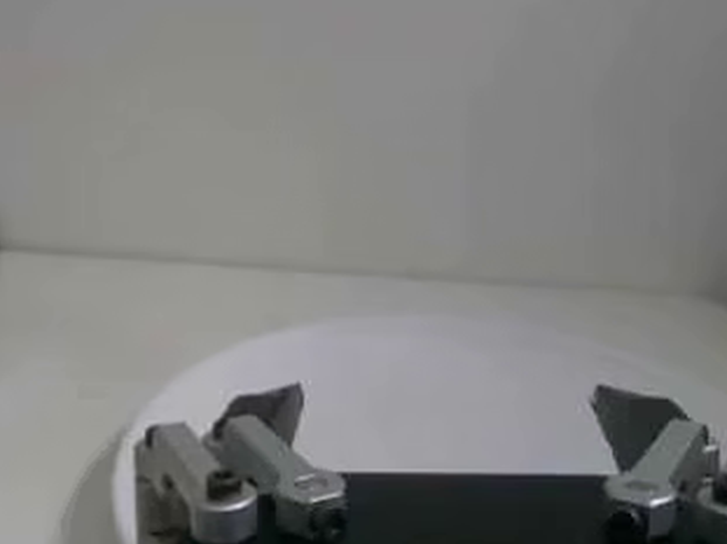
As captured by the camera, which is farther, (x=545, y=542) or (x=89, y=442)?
(x=89, y=442)

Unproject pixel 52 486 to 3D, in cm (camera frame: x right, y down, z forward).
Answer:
(-13.6, 9.4, 35.5)

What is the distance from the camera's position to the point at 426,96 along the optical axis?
0.607 m

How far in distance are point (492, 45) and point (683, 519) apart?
1.639 ft

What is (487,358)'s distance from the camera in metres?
0.469

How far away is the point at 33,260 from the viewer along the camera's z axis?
634 mm

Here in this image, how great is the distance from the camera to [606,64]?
595mm

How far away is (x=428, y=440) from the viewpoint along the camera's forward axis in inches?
15.69

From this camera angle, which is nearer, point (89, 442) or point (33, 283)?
point (89, 442)

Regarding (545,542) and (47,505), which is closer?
(545,542)

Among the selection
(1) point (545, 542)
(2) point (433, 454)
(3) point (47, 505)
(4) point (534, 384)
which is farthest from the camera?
(4) point (534, 384)

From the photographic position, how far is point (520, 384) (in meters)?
0.450

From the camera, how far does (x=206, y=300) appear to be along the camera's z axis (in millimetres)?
573

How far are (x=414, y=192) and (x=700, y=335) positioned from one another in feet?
0.808

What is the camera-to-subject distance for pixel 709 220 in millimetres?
633

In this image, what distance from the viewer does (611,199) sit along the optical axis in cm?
62.9

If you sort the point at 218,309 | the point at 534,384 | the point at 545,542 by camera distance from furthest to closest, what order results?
1. the point at 218,309
2. the point at 534,384
3. the point at 545,542

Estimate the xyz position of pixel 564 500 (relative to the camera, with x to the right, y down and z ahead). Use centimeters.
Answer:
(4.1, 4.6, 15.7)

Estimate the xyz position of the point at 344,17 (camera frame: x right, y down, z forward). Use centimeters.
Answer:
(-1.4, -19.7, 59.0)

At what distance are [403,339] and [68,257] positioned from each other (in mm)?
321

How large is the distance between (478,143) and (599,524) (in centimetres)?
49.5

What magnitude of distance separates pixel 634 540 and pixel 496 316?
442mm

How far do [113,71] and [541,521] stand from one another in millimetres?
551
